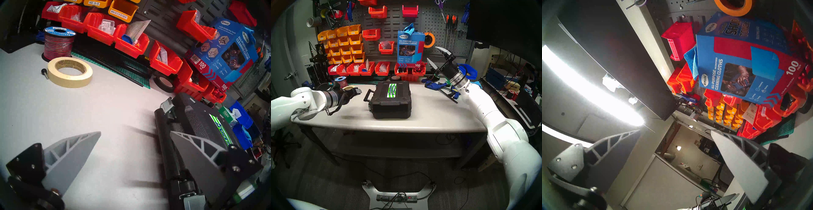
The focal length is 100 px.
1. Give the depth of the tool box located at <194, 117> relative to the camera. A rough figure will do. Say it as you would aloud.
Eighteen centimetres.
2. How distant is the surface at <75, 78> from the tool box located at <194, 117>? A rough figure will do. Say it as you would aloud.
Twenty-seven centimetres.
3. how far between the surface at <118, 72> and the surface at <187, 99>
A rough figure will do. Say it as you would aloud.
Twenty-seven centimetres.
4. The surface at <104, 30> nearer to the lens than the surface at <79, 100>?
No.
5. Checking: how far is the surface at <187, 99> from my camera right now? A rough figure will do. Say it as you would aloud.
Twenty-three centimetres.
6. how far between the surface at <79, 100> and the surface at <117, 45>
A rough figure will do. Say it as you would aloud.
Twenty-two centimetres.
